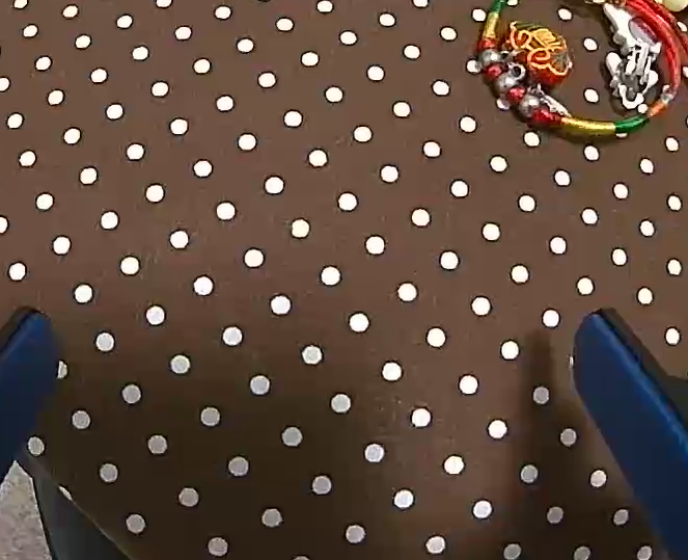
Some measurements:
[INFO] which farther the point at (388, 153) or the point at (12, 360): point at (388, 153)
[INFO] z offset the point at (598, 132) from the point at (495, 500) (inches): 0.9
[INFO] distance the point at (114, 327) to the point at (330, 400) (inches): 2.0
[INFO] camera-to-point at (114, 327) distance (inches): 5.6
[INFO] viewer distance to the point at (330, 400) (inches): 5.6
